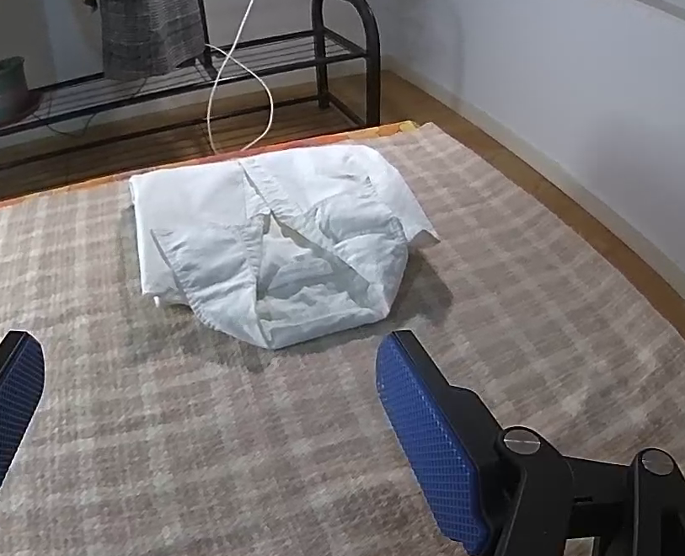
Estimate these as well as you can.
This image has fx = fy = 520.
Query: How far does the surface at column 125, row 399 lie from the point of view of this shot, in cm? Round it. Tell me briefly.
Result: 33 centimeters or so.
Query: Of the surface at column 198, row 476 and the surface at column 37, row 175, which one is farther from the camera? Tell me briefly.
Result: The surface at column 37, row 175 is the more distant one.
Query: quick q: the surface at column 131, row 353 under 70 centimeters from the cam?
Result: Yep
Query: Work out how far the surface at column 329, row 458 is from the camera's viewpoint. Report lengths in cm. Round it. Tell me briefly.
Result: It's roughly 31 centimeters from the lens.
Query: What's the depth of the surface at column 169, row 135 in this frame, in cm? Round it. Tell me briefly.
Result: It's 128 centimeters away.
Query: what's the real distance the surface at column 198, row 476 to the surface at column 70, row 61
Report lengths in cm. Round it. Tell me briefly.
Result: 136 centimeters
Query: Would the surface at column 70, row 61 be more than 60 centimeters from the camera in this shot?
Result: Yep
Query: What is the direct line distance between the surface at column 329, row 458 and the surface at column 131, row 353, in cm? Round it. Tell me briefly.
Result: Around 17 centimeters, point to point.
